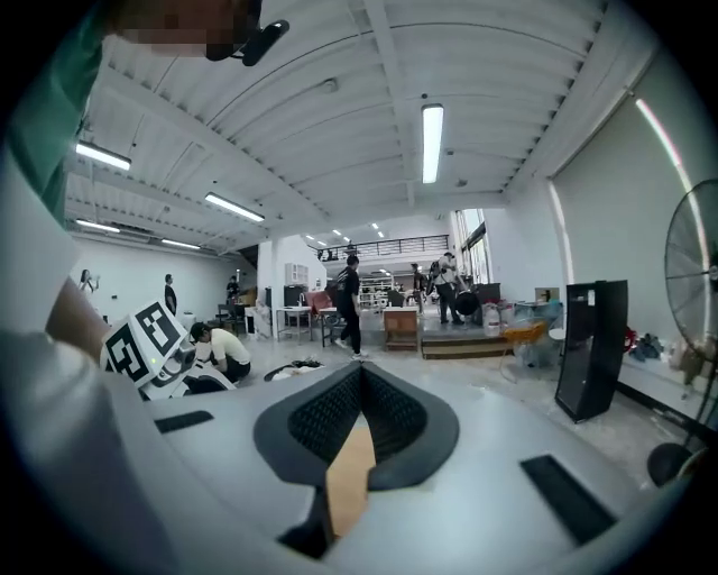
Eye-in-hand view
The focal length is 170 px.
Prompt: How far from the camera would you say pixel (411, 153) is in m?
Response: 1.94

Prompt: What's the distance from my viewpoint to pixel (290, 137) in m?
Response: 1.61

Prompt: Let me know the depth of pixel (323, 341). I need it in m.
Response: 3.44

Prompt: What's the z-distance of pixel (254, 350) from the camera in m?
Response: 2.99

